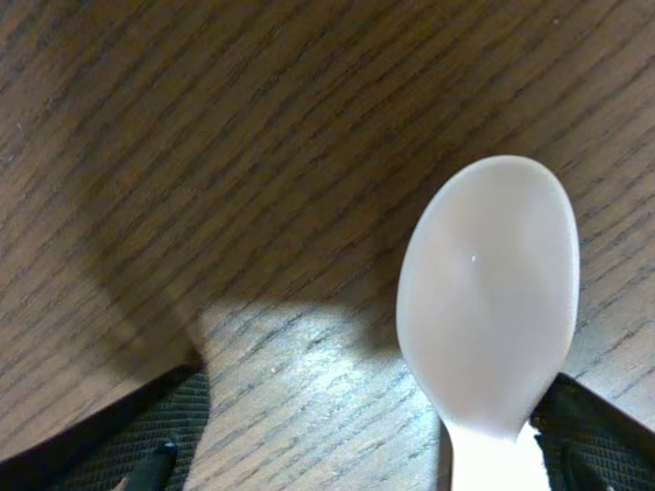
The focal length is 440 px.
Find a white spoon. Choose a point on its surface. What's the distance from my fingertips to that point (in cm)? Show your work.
Where the fingertips would meet: at (367, 406), depth ~ 9.5 cm
White spoon: at (489, 274), depth ~ 7.7 cm
Ahead = object depth - fingertip depth = 7.7 - 9.5 = -1.8 cm
Right of the fingertips ~ 2.1 cm
Down from the fingertips ~ -2.9 cm
Total distance = sqrt(ahead**2 + right**2 + down**2) = sqrt((-1.8)**2 + 2.1**2 + (-2.9)**2) = 4.0 cm
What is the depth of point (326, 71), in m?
0.074
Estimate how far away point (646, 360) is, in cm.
9.1
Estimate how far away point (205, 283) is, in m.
0.087
